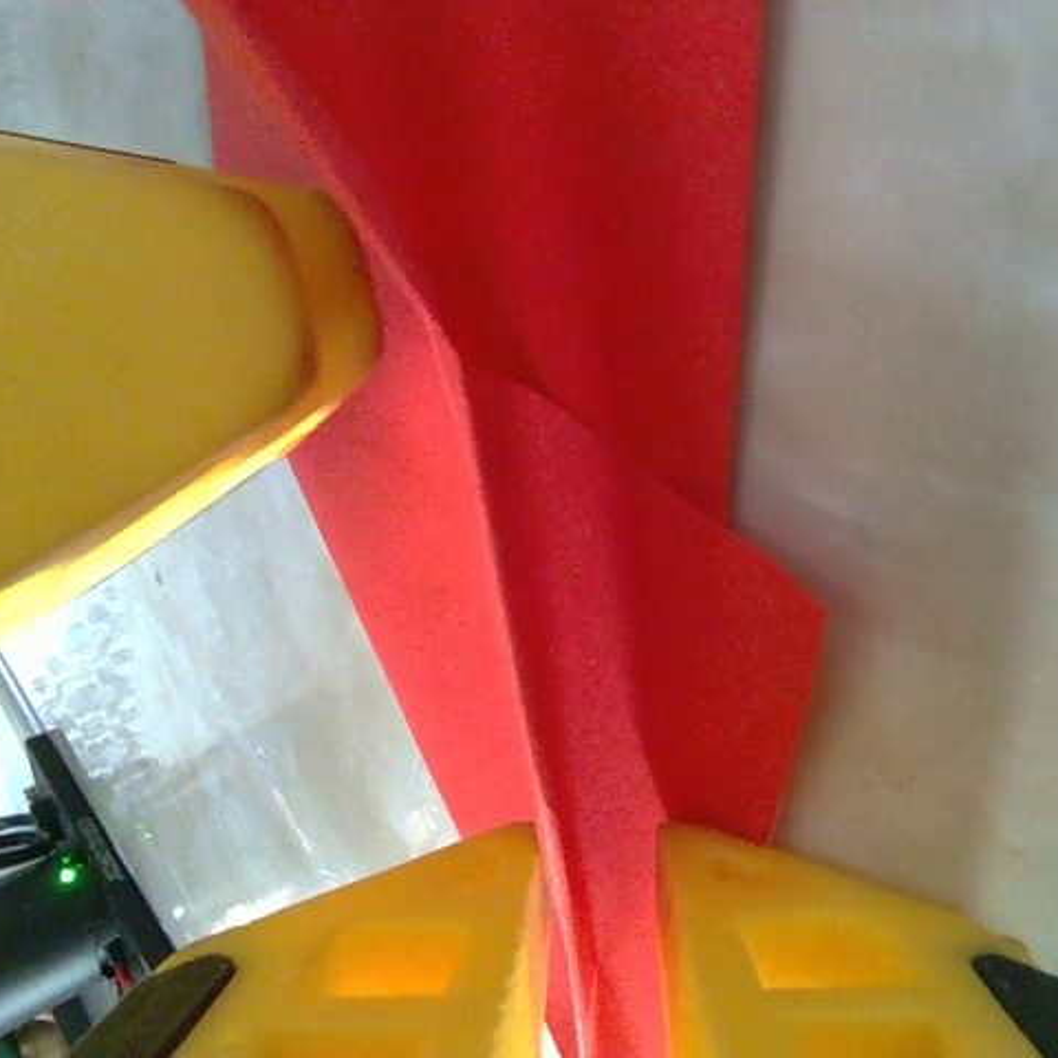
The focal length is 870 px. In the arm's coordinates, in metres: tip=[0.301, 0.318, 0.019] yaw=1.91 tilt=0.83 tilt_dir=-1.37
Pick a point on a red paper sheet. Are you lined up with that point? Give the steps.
Red paper sheet: pixel (596, 660)
Going straight down, the gripper lands at: (606, 865)
Offset right in the picture ≈ -0.002 m
Offset up in the picture ≈ 0.023 m
Picture right, in the arm's axes = (cos(yaw), sin(yaw)) = (cos(1.91), sin(1.91)) = (-0.333, 0.943)
Picture up, in the arm's axes = (-sin(yaw), cos(yaw)) = (-0.943, -0.333)
Move = offset right · picture right + offset up · picture up = -0.002 · (-0.333, 0.943) + 0.023 · (-0.943, -0.333) = (-0.021, -0.010) m
New position = tip + move = (0.301, 0.318) + (-0.021, -0.010) = (0.280, 0.308) m
Distance to move = √((-0.021)² + (-0.010)²) = 0.023 m
Lined up (within 0.02 m)? 0.023 ≥ 0.02, so no
